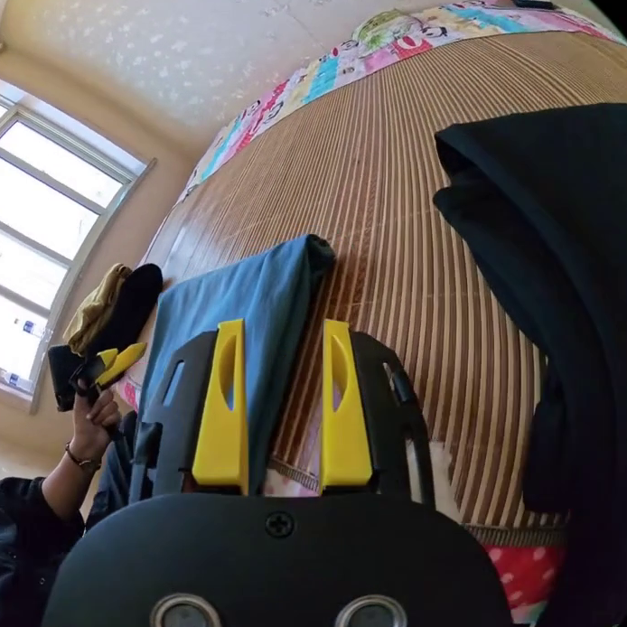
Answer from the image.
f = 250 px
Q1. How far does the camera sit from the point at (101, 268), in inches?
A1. 45.2 inches

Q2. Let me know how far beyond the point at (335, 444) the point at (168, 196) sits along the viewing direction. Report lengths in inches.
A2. 53.1 inches

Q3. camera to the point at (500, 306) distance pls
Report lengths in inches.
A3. 5.3 inches

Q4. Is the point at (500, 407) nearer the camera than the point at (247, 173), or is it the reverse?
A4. the point at (500, 407)

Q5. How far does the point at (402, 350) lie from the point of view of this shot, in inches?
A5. 6.3 inches

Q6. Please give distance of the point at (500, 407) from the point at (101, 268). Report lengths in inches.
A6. 67.8 inches

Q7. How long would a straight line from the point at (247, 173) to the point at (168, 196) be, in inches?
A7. 49.8 inches

